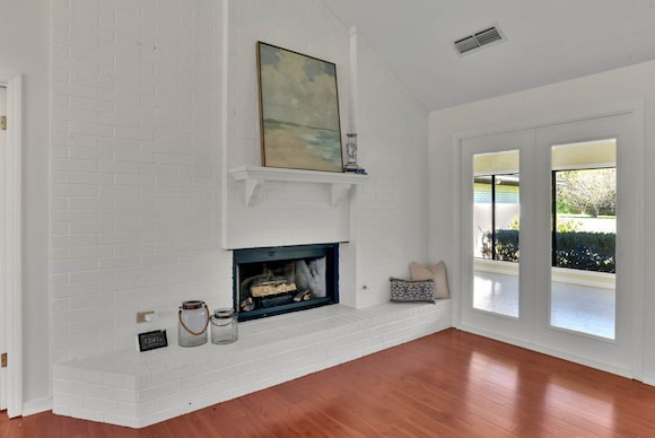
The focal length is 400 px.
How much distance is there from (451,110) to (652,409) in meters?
3.12

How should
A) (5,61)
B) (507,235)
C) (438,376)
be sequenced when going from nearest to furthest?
(5,61) → (438,376) → (507,235)

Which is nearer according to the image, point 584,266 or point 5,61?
point 5,61

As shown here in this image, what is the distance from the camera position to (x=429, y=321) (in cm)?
416

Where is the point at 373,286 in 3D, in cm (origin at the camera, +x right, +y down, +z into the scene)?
(47, 69, 407)

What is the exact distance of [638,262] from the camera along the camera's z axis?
304cm

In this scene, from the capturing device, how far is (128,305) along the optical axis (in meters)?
2.84

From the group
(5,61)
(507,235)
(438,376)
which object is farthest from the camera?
(507,235)

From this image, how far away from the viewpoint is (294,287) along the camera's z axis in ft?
12.9

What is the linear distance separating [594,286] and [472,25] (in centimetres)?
242

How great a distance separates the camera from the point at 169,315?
9.87ft

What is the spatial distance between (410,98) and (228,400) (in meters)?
3.47

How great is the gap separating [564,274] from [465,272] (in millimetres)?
1000

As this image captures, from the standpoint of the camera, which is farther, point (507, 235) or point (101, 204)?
point (507, 235)

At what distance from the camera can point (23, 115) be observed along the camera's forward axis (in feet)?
8.20

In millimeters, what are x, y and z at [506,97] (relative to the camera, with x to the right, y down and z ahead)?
(1753, -1188, 3863)

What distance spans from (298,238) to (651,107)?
298 centimetres

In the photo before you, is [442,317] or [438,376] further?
[442,317]

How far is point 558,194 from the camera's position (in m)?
3.52

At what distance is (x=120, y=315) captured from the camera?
2.80 meters

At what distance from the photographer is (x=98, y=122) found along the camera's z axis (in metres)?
2.71

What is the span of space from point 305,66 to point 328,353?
254cm

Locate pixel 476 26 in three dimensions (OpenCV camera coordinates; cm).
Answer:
(124, -161, 331)
